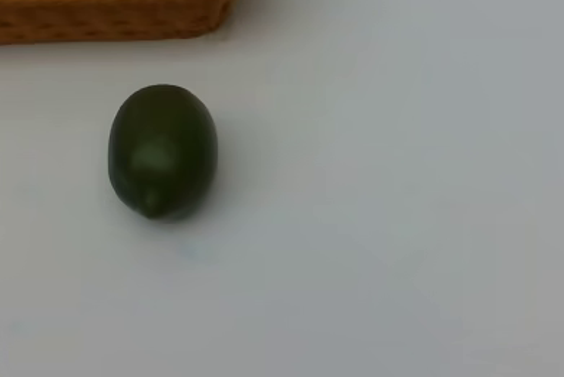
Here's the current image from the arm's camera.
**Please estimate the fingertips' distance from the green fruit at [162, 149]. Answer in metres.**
approx 0.301 metres

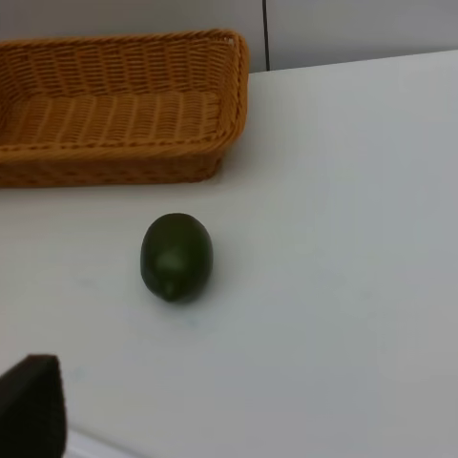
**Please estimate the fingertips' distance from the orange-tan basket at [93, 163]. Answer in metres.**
approx 0.414 metres

